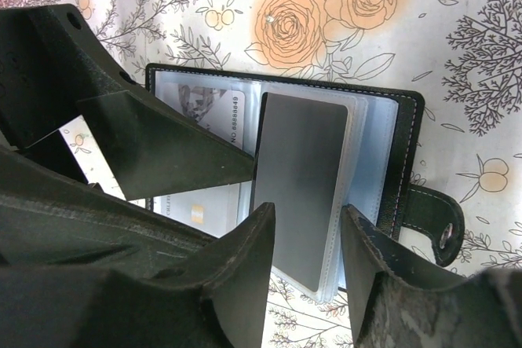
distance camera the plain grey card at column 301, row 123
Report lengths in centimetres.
I'd say 15.9 cm.

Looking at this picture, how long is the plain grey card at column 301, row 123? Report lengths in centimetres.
About 9.0 cm, I think.

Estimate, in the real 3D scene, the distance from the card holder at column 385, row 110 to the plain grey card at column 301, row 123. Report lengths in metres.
approx 0.038 m

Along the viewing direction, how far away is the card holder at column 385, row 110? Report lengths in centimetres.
Approximately 15.1 cm.

